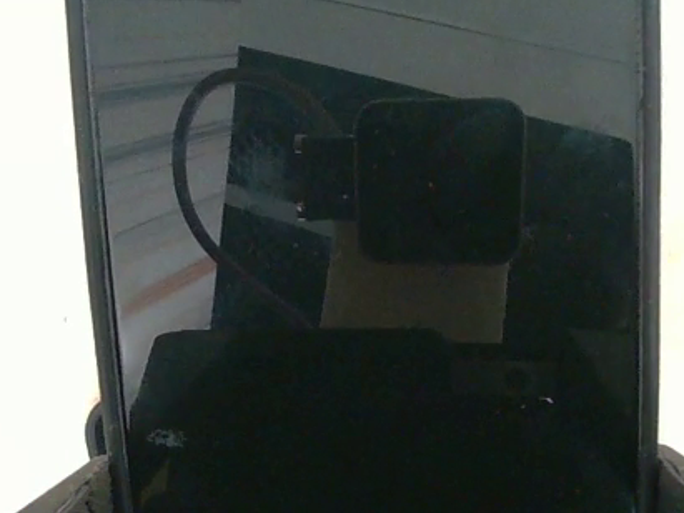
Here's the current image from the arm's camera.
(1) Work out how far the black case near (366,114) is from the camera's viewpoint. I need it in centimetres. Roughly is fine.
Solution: 8cm
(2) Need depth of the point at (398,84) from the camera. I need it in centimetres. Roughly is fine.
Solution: 8cm
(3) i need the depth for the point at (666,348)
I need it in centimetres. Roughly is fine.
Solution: 32cm
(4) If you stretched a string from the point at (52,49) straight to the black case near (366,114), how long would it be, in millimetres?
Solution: 220mm
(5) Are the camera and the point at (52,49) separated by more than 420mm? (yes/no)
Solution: No
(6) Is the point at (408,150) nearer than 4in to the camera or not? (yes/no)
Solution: Yes
